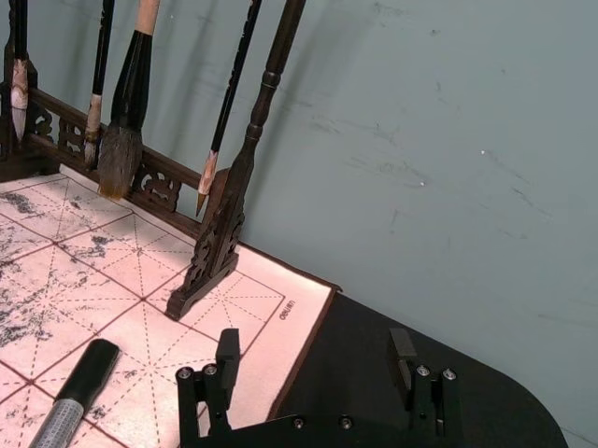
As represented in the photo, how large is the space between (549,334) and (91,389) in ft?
1.426

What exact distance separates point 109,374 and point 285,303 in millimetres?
174

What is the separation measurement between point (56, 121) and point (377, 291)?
0.431m

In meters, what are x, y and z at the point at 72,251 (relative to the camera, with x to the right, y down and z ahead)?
(-0.206, 0.025, 0.335)

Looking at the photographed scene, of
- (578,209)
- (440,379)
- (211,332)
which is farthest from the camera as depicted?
(578,209)

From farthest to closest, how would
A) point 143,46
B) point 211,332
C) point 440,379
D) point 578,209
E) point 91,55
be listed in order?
point 91,55
point 578,209
point 211,332
point 143,46
point 440,379

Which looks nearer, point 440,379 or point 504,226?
point 440,379

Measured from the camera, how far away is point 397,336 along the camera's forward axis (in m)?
0.156

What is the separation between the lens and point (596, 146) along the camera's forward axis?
32.6cm

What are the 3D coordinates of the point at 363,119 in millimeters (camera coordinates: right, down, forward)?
(68, -107, 372)

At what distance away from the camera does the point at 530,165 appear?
1.133 feet

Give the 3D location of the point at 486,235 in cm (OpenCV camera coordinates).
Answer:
(19.6, 1.2, 37.8)

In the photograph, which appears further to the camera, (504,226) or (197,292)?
(504,226)

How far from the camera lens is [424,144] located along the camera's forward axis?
0.365 m

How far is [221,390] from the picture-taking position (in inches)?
5.09

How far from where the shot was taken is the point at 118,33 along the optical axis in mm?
415

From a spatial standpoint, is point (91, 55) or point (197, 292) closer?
point (197, 292)

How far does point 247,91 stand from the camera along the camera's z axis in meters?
0.396

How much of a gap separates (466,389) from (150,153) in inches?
14.63

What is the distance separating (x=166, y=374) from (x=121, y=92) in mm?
216

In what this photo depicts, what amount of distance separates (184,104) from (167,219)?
159mm

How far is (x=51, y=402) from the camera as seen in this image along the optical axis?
22.2 centimetres

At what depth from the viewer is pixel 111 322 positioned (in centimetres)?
28.6
